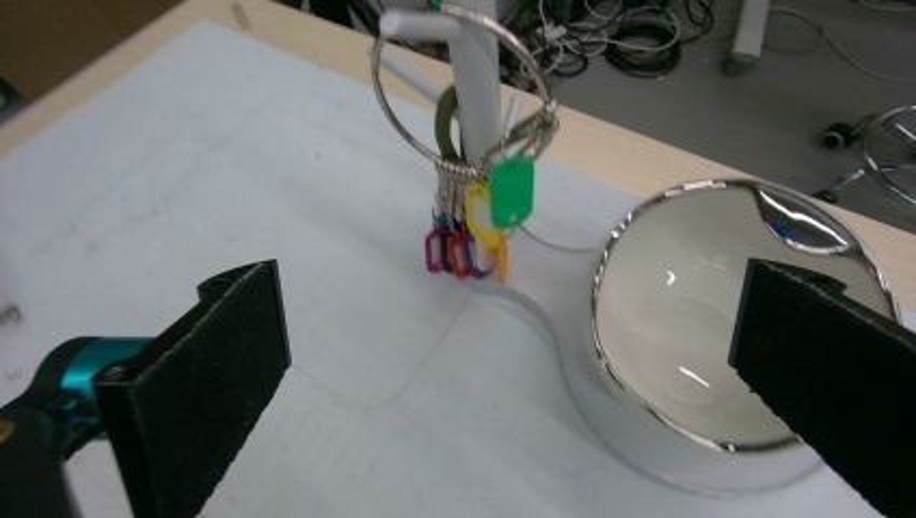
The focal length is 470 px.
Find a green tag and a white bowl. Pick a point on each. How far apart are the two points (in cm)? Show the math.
Green tag: pixel (513, 171), depth ≈ 22.8 cm
White bowl: pixel (701, 434), depth ≈ 20.7 cm
Difference across the image ≈ 14.5 cm
Depth difference = 22.8 - 20.7 = 2.1 cm
Total distance = √(difference across the image² + depth difference²) = √(14.5² + 2.1²) = 14.7 cm
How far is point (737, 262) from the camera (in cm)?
25.0
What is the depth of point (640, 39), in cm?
139.7
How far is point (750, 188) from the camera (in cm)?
21.4
